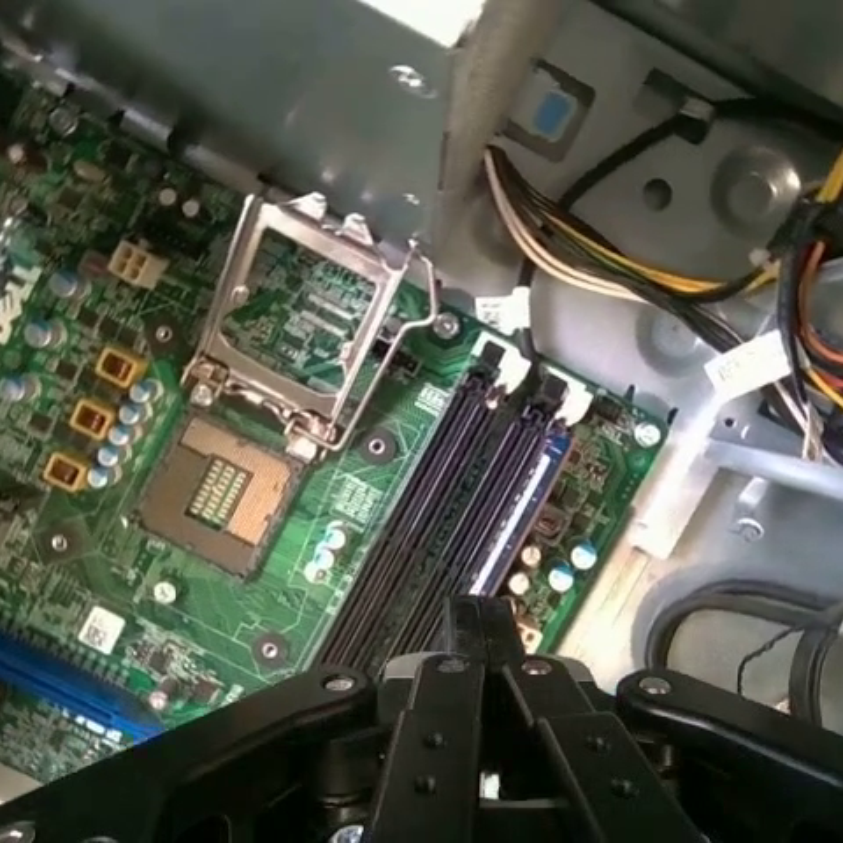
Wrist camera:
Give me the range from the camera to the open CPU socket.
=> ~8.6 in
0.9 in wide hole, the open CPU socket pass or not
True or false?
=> false
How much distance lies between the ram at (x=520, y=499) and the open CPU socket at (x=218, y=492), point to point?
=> ~3.7 in
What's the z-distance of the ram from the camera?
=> ~8.0 in
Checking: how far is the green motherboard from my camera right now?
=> ~8.7 in
